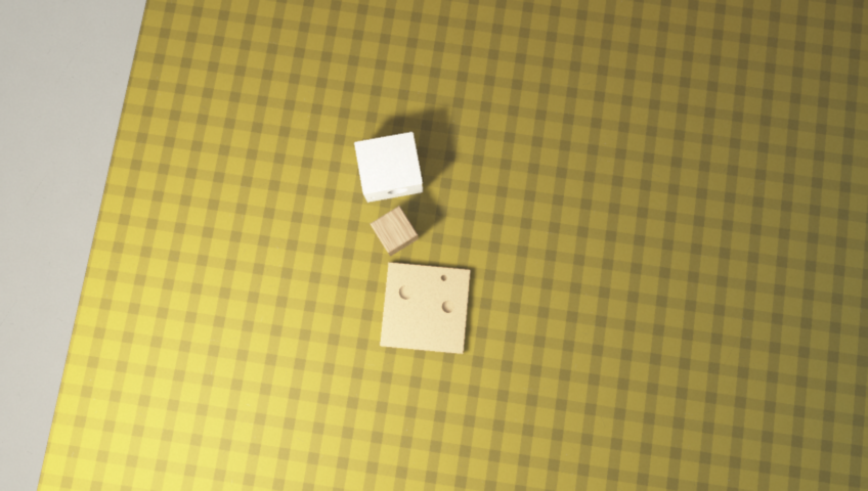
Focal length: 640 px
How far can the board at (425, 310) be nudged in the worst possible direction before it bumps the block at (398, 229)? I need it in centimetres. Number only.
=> 0.8
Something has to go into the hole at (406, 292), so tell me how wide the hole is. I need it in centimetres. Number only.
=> 1.7
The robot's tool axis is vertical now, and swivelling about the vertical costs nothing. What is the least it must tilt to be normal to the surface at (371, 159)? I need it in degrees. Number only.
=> 0
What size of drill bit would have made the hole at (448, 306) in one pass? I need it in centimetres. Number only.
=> 1.5
